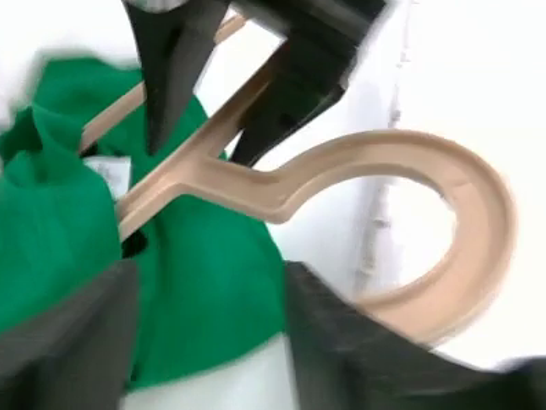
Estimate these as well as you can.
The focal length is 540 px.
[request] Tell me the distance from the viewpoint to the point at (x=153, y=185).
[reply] ~0.207 metres
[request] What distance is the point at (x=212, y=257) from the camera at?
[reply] ~0.397 metres
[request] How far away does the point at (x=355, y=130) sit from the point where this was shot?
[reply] ~0.474 metres
